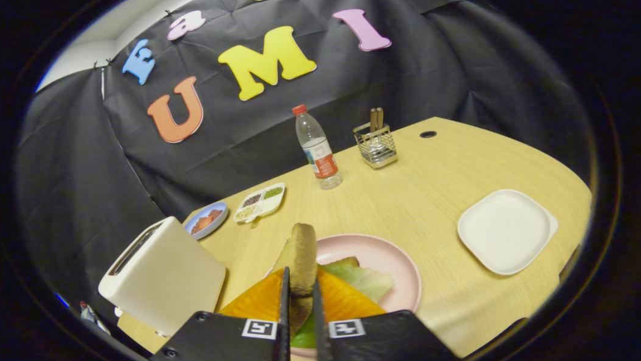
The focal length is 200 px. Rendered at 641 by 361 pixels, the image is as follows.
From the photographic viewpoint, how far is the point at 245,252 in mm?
376

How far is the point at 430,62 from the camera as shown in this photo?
2.111 feet

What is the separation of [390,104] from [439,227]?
0.721 m

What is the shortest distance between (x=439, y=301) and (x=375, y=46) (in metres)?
0.976

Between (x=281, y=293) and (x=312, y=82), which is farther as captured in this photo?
(x=312, y=82)

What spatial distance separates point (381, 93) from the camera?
74.6cm

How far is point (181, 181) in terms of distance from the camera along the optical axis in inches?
31.47

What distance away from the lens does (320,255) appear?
271 mm

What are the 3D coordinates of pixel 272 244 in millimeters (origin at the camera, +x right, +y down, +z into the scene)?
(-95, 150, 369)

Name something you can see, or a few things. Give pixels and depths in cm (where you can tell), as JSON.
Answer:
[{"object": "wire utensil holder", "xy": [376, 142]}, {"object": "pale wooden bench", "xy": [434, 191], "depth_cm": 31.7}, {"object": "leafy greens", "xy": [363, 279]}, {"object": "white square tray", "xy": [504, 230]}, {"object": "water bottle", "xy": [317, 148]}, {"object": "pink plate", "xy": [398, 264], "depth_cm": 19.8}]

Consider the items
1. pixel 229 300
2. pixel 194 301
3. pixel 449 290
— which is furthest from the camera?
pixel 229 300

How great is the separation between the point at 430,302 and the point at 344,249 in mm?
152

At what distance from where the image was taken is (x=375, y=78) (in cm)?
71.6

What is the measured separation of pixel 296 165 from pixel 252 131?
260 millimetres

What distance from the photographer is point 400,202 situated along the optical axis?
335 millimetres

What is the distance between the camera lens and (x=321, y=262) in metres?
0.259

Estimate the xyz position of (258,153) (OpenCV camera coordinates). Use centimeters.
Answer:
(-27.1, -13.5, 82.1)

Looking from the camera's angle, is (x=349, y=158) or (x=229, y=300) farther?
(x=349, y=158)
